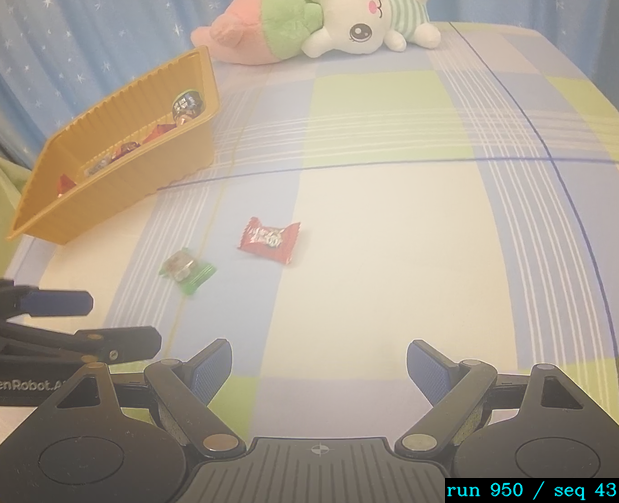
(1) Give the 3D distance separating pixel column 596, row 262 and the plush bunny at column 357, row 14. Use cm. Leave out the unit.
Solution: 39.3
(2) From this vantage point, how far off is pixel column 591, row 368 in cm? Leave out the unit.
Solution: 13.8
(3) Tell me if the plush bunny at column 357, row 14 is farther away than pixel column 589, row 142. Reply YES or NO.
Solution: YES.
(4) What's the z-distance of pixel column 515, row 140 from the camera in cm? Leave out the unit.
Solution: 25.6
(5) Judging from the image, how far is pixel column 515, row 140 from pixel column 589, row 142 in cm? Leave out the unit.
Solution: 9.0
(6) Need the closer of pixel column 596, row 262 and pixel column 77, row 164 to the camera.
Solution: pixel column 596, row 262
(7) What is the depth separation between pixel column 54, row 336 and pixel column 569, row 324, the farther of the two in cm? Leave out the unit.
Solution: 4.6
